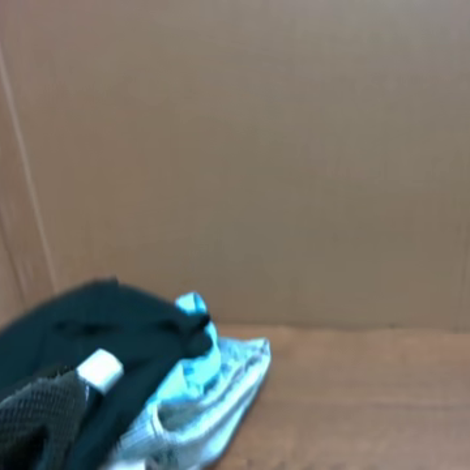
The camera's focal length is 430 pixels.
[request] What left-right shift would put the TCP in line with the black cloth located at <105, 315>?
[reply] Approximately 19.2 cm left.
[request] What is the depth gap between the gripper fingertips and the black cloth located at <105, 315>, along the approach direction only?
[reply] That'd be 29.4 cm.
